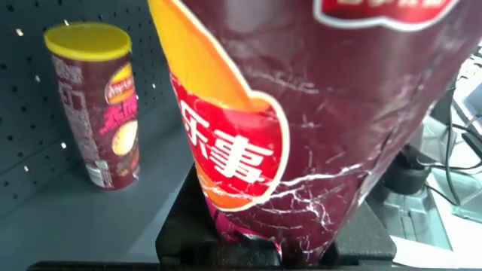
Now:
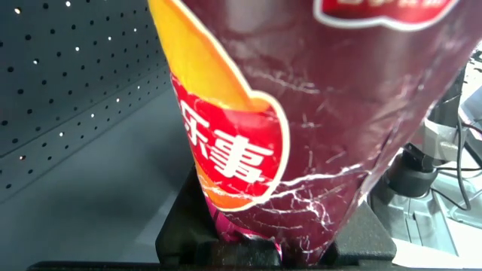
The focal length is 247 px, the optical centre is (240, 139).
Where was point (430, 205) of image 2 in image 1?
[425, 202]
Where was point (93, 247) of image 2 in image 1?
[95, 252]
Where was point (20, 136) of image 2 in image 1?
[24, 150]
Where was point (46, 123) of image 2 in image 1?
[48, 137]
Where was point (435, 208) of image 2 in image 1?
[430, 205]
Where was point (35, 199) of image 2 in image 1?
[39, 208]
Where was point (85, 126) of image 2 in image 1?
hidden
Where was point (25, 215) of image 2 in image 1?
[30, 224]
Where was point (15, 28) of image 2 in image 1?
[16, 52]
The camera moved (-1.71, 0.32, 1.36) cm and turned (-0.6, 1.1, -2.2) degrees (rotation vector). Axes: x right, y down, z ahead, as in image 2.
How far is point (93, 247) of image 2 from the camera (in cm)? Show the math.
Match in image 1: (95, 252)
Lens distortion: small
Corrected for the turn = (95, 252) rotated by (0.6, -1.1, 2.2) degrees = (85, 244)
Parallax in x = 85 - 93 = -8 px, too small to triangulate
Depth ~ 24.5 cm
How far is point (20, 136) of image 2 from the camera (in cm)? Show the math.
Match in image 1: (24, 150)
Lens distortion: small
Corrected for the turn = (24, 150) rotated by (0.6, -1.1, 2.2) degrees = (15, 139)
Parallax in x = 15 - 20 = -5 px, too small to triangulate
Depth ~ 24.4 cm
